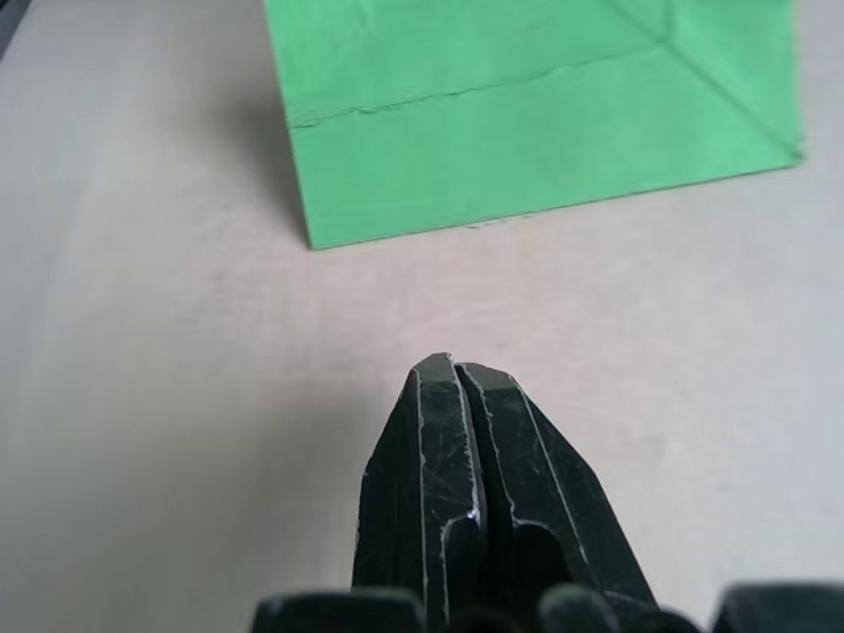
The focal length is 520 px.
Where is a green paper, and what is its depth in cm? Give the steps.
Pixel: (441, 112)
Opposite edges: (288, 124), (795, 91)
Apparent size = √((795 − 288)² + (124 − 91)²) = 508 px
Real size ≈ 15.3 cm
Depth = focal length × real size / apparent size = 520 × 15.3 / 508 = 15.7 cm
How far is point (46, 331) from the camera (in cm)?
13.9
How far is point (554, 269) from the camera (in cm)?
14.4
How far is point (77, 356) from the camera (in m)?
0.135
